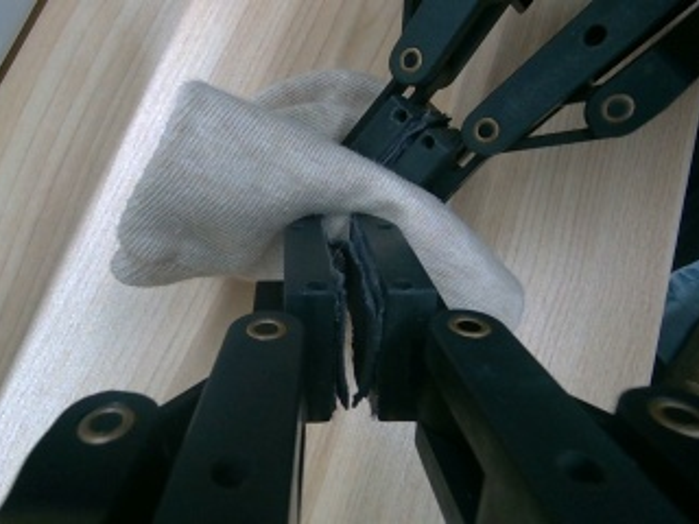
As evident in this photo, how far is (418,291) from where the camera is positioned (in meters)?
0.074

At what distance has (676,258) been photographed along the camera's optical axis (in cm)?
24.8

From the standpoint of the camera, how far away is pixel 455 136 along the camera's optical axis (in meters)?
0.100

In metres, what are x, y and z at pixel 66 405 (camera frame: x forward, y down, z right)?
(0.123, 0.040, -0.078)

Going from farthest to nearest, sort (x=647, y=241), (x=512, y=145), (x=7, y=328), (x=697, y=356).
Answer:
(x=697, y=356) > (x=647, y=241) > (x=7, y=328) > (x=512, y=145)

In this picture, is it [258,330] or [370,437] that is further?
[370,437]

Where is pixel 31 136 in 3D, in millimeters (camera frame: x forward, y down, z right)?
(138, -40, -100)

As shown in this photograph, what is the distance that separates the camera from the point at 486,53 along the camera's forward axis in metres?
0.165

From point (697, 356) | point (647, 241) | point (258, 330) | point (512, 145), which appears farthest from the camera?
point (697, 356)

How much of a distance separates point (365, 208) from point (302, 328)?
3.2cm

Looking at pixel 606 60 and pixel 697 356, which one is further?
pixel 697 356

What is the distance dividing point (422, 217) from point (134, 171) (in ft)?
0.316

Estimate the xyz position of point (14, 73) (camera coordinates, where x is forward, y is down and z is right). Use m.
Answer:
(0.142, -0.062, -0.109)

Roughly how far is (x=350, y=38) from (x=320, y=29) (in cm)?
1.1

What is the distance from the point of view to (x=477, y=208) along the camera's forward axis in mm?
152

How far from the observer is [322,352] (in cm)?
7.7

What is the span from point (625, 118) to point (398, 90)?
1.67 inches

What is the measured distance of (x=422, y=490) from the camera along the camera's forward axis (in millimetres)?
132

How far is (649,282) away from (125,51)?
0.183m

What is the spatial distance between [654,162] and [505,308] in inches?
4.18

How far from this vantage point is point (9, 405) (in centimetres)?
12.1

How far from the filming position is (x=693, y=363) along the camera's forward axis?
0.723 ft
